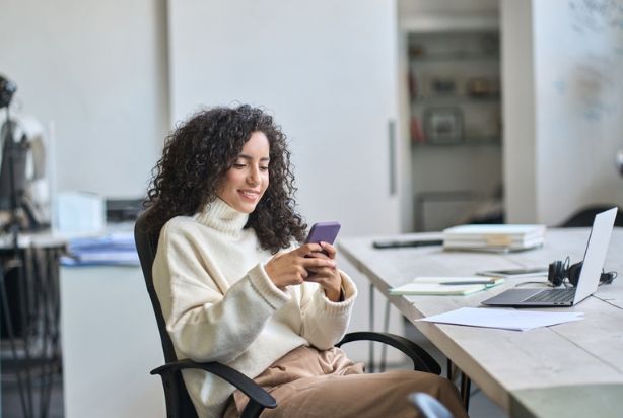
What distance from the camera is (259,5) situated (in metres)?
4.41

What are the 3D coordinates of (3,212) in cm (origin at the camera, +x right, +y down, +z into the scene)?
(-137, 2, 415)

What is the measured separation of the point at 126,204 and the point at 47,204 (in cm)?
37

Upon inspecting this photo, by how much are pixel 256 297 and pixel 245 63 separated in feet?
9.43

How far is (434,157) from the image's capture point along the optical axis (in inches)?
303

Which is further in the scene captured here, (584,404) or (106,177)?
(106,177)

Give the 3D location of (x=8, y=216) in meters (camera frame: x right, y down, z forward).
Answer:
(-1.33, 0.03, 4.11)

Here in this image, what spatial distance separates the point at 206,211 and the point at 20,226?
2395 mm

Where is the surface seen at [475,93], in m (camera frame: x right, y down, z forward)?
(1.32, -0.93, 7.51)

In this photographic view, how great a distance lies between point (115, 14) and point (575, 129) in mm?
2345

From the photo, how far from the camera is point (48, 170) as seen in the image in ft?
13.9

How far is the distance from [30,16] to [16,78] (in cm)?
31

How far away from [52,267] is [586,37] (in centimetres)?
279

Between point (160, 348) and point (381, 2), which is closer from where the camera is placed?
point (160, 348)

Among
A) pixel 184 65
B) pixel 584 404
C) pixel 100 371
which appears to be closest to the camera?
pixel 584 404

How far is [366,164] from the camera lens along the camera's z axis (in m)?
4.48

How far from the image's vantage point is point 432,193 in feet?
25.2

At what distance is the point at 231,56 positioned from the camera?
4414 millimetres

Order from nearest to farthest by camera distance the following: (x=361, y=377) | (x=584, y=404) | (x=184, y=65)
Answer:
(x=584, y=404) → (x=361, y=377) → (x=184, y=65)

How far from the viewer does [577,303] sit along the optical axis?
1853 mm

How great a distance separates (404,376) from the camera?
1.66 meters

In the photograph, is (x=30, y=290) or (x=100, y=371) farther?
(x=30, y=290)

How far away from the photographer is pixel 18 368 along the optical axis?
11.7ft
